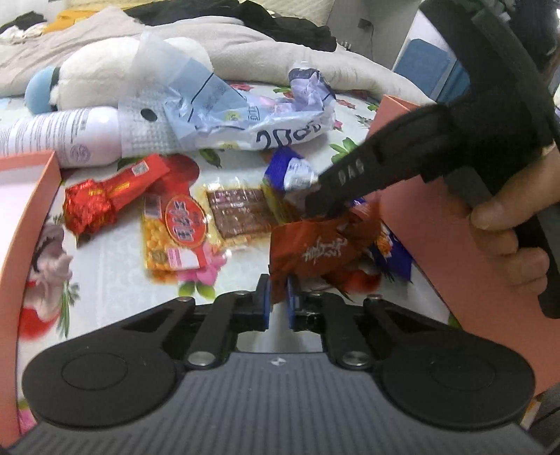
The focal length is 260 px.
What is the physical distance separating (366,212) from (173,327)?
0.505 ft

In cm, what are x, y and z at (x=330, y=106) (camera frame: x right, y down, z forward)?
(6.5, -14.8, 31.5)

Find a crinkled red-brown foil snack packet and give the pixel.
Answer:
[315,249]

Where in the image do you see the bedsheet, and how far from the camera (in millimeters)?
(109, 266), 155 millimeters

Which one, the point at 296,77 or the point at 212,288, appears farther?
the point at 296,77

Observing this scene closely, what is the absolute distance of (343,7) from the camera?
1499 millimetres

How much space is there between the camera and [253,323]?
95 millimetres

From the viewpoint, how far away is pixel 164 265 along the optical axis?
0.170 m

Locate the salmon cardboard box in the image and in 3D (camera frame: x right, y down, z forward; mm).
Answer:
(455, 252), at (160, 29, 199)

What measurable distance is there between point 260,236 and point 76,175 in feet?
0.649

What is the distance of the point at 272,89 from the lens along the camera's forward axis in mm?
499

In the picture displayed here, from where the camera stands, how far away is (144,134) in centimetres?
21.4

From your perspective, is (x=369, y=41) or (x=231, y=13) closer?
(x=231, y=13)

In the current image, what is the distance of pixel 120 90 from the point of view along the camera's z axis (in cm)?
19.9

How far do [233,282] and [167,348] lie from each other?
0.115 metres

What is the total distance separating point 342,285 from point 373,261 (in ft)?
0.159

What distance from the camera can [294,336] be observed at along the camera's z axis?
0.527 ft

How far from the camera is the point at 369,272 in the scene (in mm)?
219

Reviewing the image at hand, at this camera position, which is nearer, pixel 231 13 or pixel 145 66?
pixel 145 66

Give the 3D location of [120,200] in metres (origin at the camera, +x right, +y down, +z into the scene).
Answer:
(-0.126, -0.016, 0.179)
